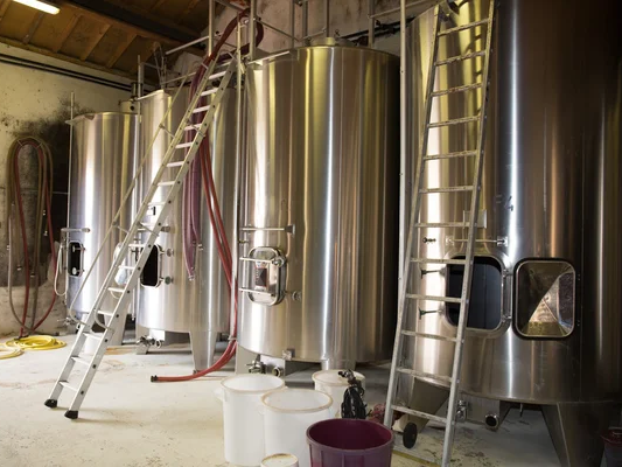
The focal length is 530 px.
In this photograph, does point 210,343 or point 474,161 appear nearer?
point 474,161

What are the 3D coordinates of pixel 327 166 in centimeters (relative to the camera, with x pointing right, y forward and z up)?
(12, 399, 50)

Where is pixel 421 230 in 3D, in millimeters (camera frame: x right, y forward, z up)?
(708, 3394, 19)

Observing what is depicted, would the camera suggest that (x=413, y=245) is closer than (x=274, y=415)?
No

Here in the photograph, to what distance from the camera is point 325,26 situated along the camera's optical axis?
5791mm

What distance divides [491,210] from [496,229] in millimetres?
110

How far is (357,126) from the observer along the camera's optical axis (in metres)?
4.00

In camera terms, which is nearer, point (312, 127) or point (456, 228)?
point (456, 228)

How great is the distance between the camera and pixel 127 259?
5777 mm

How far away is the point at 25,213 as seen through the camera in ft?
22.0

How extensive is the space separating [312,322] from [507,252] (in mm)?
1549

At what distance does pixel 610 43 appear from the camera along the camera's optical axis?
10.0ft

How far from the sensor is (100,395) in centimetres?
408

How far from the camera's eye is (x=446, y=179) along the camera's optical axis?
10.6ft

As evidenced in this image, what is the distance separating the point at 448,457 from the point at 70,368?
278 centimetres

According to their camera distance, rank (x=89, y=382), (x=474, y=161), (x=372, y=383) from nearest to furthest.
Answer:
(x=474, y=161), (x=89, y=382), (x=372, y=383)

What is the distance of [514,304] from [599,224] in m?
0.65

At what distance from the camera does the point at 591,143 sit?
2.99 m

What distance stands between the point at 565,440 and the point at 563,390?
258 millimetres

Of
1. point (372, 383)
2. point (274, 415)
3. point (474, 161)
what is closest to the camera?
point (274, 415)

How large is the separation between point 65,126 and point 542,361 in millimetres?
6545

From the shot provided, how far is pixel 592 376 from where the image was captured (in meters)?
2.93

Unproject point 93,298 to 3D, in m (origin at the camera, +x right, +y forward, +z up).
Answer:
(-2.50, 6.08, -0.75)
